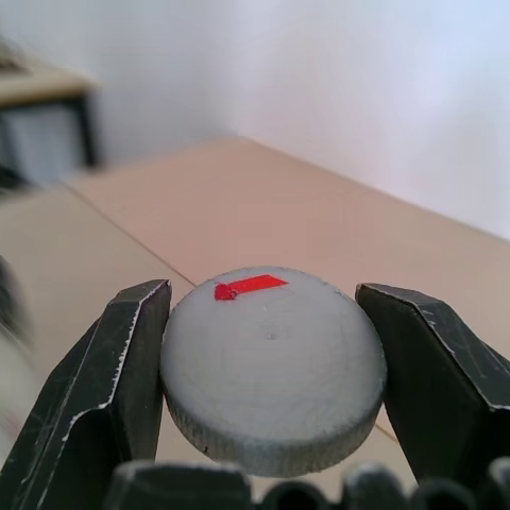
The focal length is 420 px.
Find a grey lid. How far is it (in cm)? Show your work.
Location: (274, 372)
Edge pixels: (161, 350), (381, 392)
Span in the image = √((381 − 161)² + (392 − 350)²) = 224 px
Real span ≈ 4.3 cm
Distance = focal length × real span / span in the image = 420 × 4.3 / 224 = 8.1 cm
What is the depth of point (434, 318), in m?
0.072
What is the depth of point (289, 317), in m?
0.090
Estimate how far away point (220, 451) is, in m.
0.071
